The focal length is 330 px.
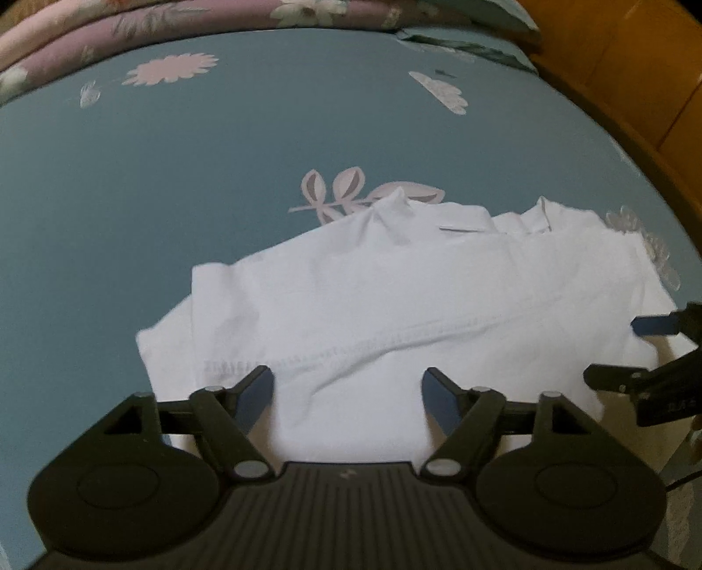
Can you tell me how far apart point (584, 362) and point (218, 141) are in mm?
362

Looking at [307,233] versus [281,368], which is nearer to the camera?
[281,368]

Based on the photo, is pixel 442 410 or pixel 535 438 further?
pixel 442 410

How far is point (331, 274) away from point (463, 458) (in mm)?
147

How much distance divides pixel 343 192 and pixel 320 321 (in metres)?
0.115

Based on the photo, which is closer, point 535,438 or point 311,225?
point 535,438

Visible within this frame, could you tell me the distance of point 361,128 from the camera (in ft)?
1.008

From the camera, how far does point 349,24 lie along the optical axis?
540 millimetres

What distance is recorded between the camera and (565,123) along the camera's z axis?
19.54 inches

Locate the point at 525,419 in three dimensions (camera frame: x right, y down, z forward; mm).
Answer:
(57, 40, 88)

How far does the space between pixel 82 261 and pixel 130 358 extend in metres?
0.092

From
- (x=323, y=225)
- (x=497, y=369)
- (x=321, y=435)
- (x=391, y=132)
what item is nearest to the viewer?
(x=321, y=435)

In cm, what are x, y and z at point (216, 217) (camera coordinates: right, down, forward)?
(-9.1, -5.4, 21.2)

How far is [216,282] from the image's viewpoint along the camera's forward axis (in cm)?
18.3

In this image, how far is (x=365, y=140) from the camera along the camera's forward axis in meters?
0.295

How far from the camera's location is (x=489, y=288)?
218 mm

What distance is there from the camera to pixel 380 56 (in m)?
0.470

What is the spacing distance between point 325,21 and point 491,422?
2.542 ft

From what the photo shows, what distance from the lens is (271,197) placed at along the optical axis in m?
0.231

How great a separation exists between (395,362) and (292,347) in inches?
2.23

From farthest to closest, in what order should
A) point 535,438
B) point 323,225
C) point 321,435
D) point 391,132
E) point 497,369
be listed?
point 391,132 > point 323,225 > point 497,369 > point 321,435 > point 535,438

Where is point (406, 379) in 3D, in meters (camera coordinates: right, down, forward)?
(0.032, 0.046, 0.172)

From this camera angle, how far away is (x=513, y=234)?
25.7cm
